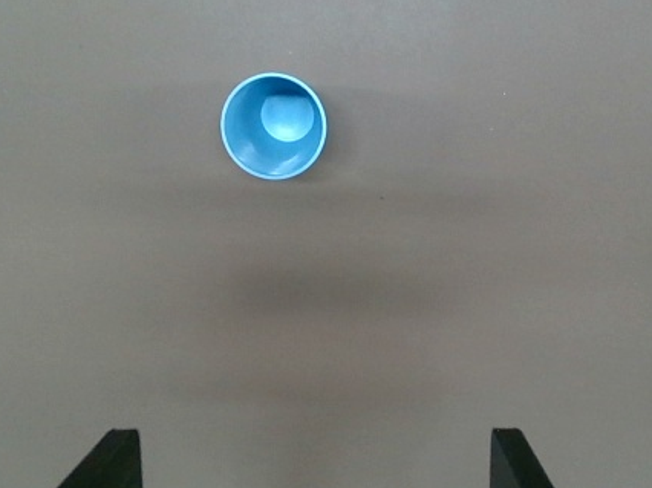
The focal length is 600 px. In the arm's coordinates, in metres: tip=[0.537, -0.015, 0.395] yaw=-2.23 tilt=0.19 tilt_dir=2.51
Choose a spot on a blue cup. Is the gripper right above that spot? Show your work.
Blue cup: at (274, 118)
Where the gripper would land: (340, 161)
Error right in the image ~ -0.060 m
Error up in the image ~ 0.042 m
Image right, in the arm's axes = (cos(yaw), sin(yaw)) = (cos(-2.23), sin(-2.23)) = (-0.612, -0.790)
Image up, in the arm's axes = (-sin(yaw), cos(yaw)) = (0.790, -0.612)
Move = error right * image right + error up * image up = -0.060 * (-0.612, -0.790) + 0.042 * (0.790, -0.612) = (0.070, 0.022) m
Goal = tip + move = (0.537, -0.015) + (0.070, 0.022) = (0.607, 0.007) m
Length of the move = sqrt(0.070**2 + 0.022**2) = 0.073 m
Lined up (within 0.02 m)? 0.073 >= 0.02, so no
